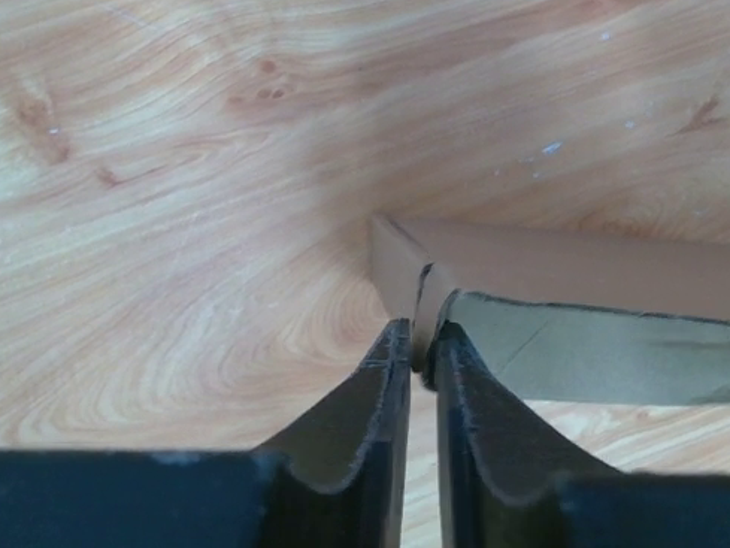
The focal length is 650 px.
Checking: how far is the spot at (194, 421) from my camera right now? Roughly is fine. About 288 mm.
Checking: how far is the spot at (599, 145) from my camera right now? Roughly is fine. About 280 mm.
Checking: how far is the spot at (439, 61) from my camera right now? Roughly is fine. About 270 mm.
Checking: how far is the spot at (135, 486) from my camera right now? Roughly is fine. About 34 mm.
